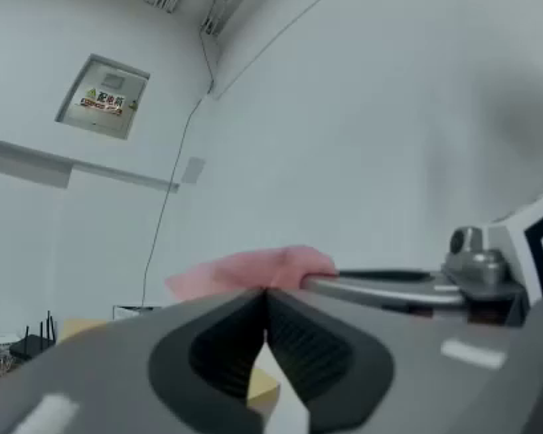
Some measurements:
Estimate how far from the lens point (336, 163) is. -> about 20 inches
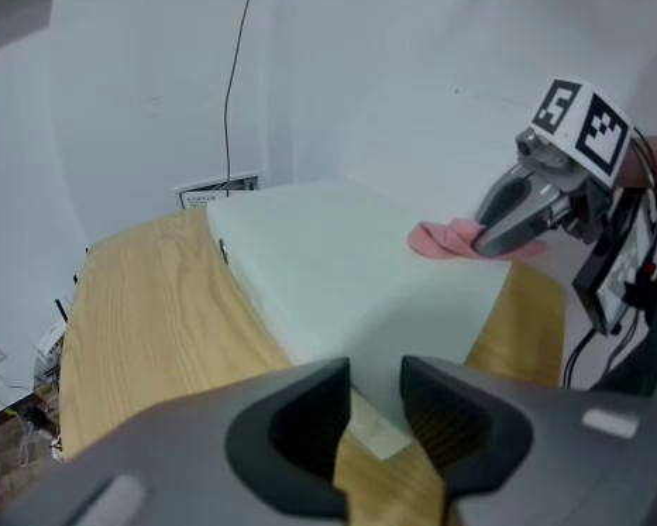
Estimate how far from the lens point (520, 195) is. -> about 6 inches
